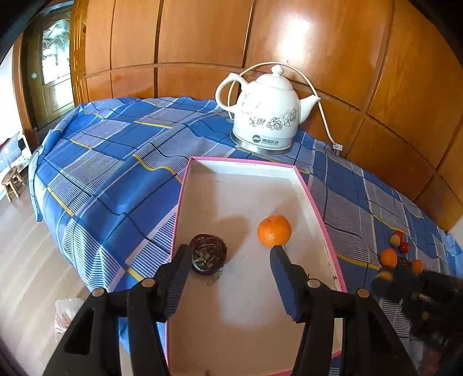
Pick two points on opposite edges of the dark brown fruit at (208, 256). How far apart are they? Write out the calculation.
Real size: about 4.5 cm
Edges: (208, 234), (208, 276)
Apparent size = 276 - 234 = 42 px
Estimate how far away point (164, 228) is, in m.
0.22
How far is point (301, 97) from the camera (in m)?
0.42
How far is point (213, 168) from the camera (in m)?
0.30
